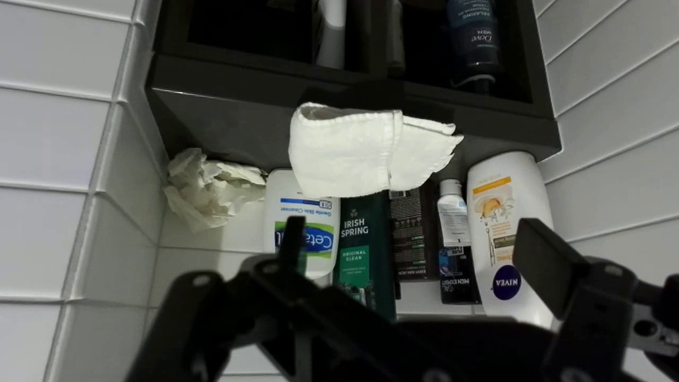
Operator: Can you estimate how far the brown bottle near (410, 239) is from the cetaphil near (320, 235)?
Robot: About 123 mm apart.
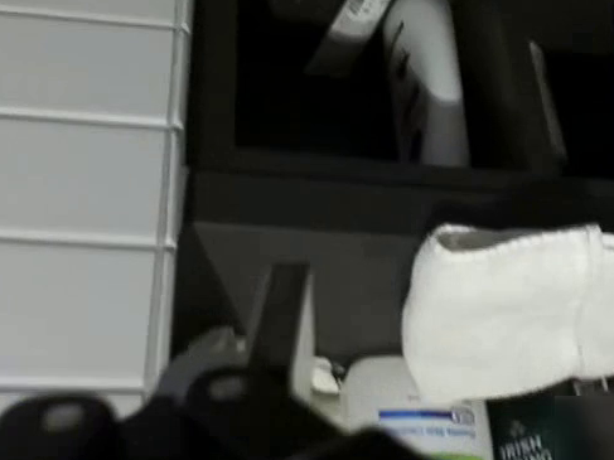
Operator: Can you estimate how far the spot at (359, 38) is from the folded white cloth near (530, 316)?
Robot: About 316 mm apart.
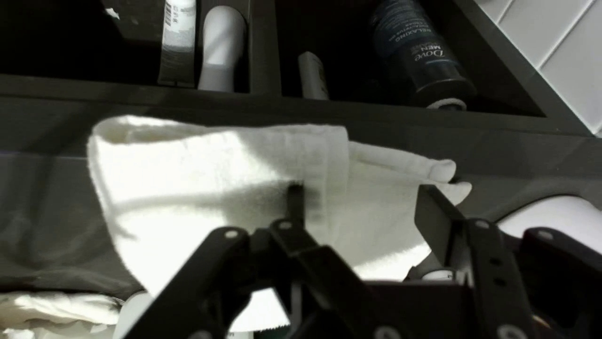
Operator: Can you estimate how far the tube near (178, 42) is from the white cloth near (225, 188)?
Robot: About 317 mm apart.
